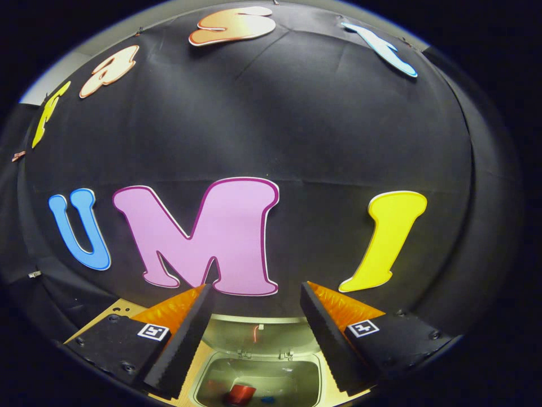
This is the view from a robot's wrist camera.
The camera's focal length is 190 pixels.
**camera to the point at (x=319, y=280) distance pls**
36.5 cm

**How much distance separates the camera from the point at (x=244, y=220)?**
30.8 cm

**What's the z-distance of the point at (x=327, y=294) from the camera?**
11.6 cm

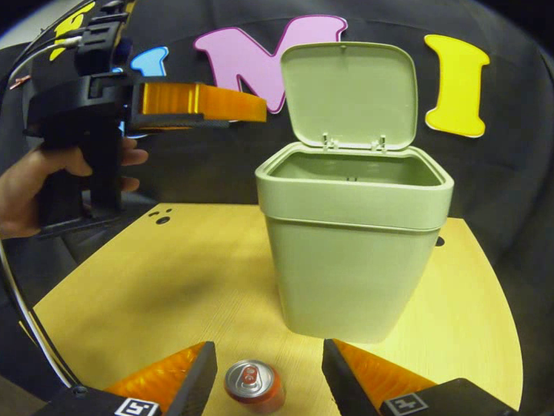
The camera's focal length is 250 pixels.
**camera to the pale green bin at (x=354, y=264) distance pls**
24.6 cm

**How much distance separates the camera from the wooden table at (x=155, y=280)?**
52.6 cm

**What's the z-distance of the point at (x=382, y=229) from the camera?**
21.3 cm

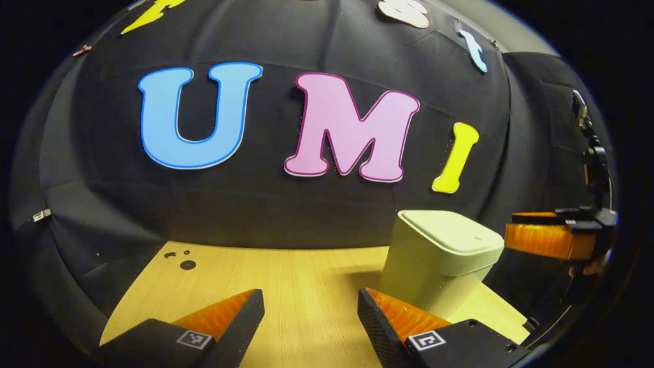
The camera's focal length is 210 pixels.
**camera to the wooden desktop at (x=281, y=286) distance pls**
45.7 cm

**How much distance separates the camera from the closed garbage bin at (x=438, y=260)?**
25.8 cm

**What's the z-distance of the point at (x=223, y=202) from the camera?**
50.2 cm

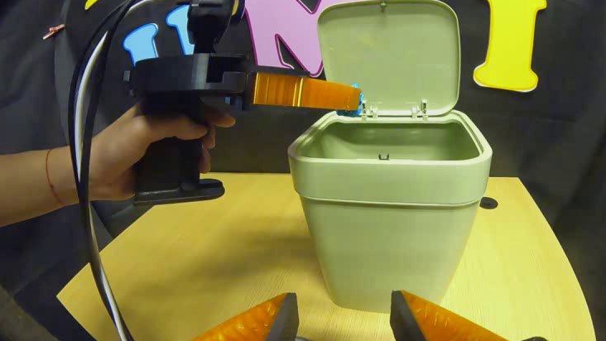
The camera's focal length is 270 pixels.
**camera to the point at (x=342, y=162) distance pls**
23.0 cm

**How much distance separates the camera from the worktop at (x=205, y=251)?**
57.4 cm

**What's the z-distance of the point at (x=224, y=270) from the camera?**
50.7 cm

